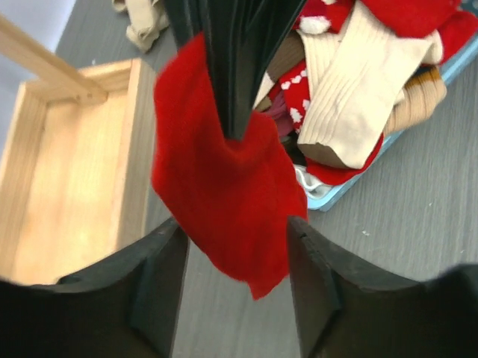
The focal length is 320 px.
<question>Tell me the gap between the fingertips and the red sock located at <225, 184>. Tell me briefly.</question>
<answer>3.4 centimeters in a straight line.</answer>
